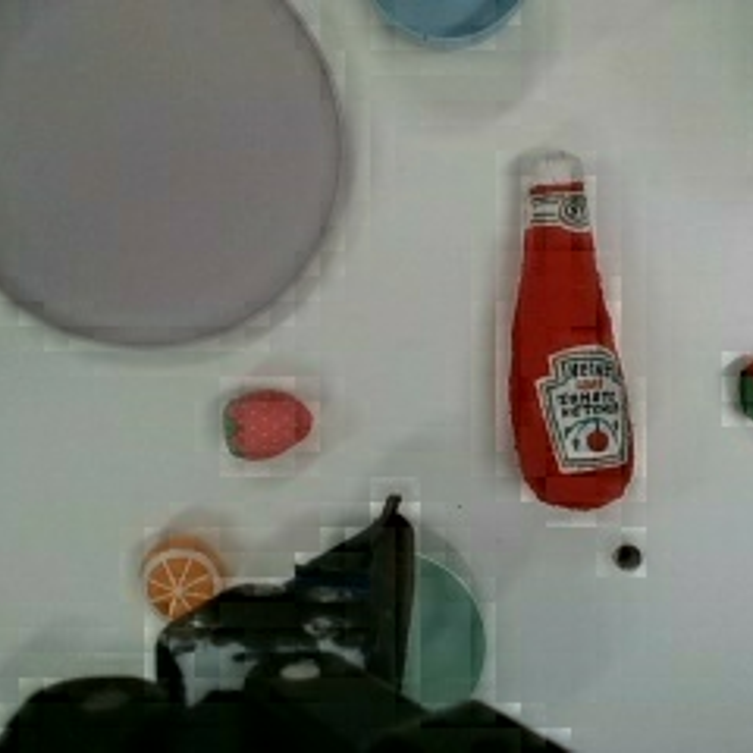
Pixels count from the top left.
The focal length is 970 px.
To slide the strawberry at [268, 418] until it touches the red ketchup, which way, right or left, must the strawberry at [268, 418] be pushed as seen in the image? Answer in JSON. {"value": "right"}
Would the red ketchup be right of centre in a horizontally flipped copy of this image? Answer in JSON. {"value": "no"}
